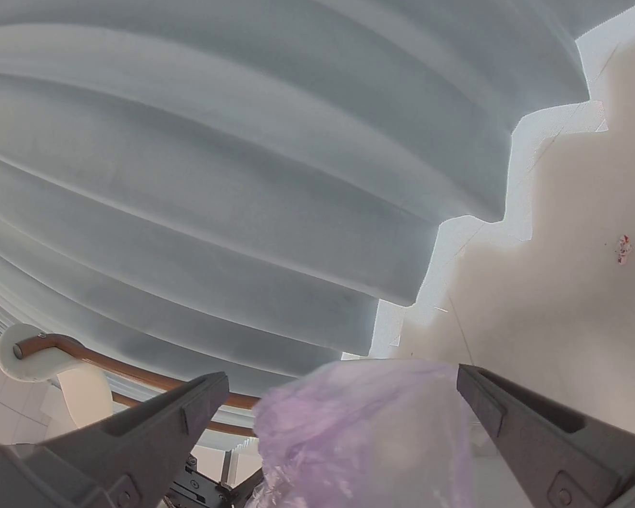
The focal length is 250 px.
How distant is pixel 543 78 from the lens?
0.636ft

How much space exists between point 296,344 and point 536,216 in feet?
1.92

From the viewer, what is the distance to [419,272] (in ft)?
1.33

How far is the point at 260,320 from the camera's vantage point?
1.606 feet

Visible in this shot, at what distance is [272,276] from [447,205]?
0.33 meters

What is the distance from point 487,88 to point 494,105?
29 millimetres

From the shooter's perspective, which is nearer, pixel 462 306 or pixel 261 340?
pixel 462 306

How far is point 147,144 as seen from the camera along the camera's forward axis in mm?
309

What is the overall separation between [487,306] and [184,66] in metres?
0.48

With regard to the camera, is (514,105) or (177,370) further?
(177,370)

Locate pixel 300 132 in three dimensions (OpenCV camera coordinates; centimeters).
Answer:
(-2.4, -15.6, 30.5)

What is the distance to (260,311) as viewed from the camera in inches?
19.13

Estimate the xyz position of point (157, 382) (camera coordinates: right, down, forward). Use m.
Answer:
(-0.316, 0.245, 0.413)

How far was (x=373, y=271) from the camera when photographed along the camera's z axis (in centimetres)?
39.1

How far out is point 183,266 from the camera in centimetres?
45.0

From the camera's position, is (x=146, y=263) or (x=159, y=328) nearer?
(x=146, y=263)

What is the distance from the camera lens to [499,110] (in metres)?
0.27

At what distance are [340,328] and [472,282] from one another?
0.925 ft

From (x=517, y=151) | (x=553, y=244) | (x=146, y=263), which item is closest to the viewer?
(x=553, y=244)

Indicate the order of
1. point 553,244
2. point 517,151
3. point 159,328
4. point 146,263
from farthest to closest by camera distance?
point 159,328
point 146,263
point 517,151
point 553,244

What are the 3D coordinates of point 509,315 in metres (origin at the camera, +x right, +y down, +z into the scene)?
(0.247, 0.081, 0.264)

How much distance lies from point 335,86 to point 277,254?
23.2 centimetres

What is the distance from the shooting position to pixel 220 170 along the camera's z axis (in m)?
0.33
